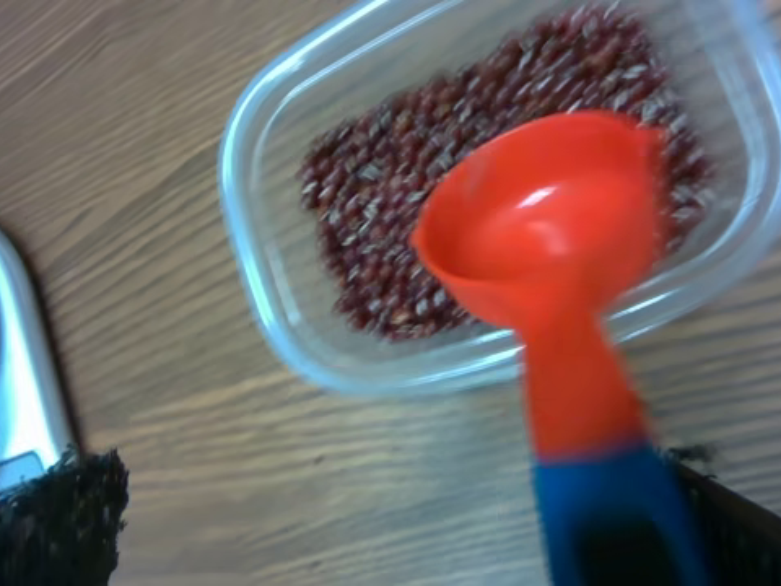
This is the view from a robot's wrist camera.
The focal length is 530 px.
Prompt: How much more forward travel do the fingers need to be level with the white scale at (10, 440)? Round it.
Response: Around 15 centimeters to go.

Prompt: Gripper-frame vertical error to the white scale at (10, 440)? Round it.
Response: Shift 12 centimeters down.

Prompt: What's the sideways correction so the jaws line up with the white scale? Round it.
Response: Estimate: 21 centimeters to the left.

